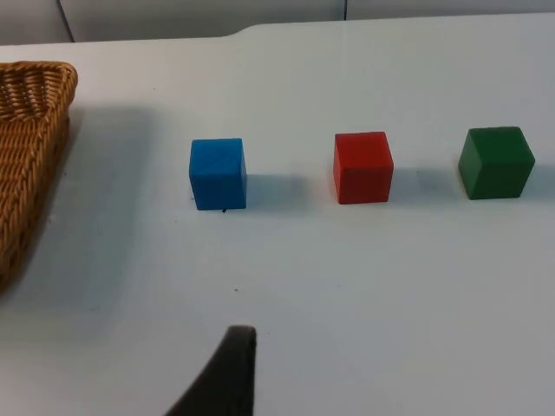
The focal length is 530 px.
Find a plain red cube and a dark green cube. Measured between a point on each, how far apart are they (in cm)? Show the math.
Plain red cube: at (363, 167), depth ≈ 49.1 cm
Dark green cube: at (494, 161), depth ≈ 48.8 cm
Difference across the image ≈ 11.9 cm
Depth difference = 49.1 - 48.8 = 0.3 cm
Total distance = sqrt(difference across the image^2 + depth difference^2) = sqrt(11.9^2 + 0.3^2) = 11.9 cm
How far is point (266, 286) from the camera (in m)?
0.467
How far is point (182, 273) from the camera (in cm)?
48.0
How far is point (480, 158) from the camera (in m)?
0.492
